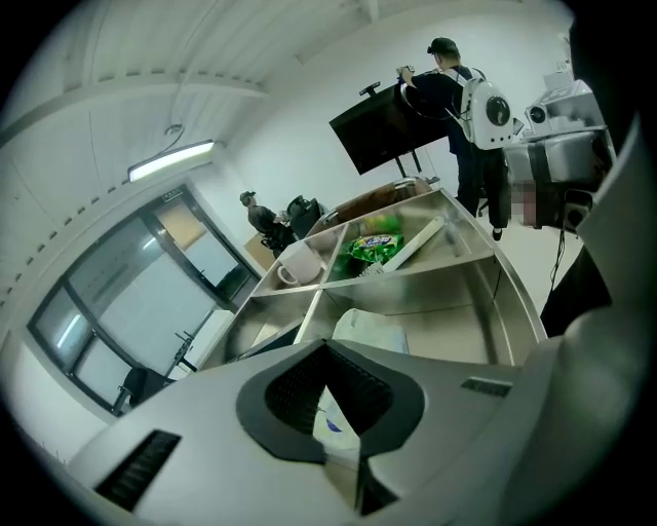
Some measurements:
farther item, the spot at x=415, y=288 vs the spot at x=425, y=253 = spot at x=425, y=253
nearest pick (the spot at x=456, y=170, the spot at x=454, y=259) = spot at x=454, y=259
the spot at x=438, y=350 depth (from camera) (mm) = 145
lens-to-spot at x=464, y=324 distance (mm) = 147
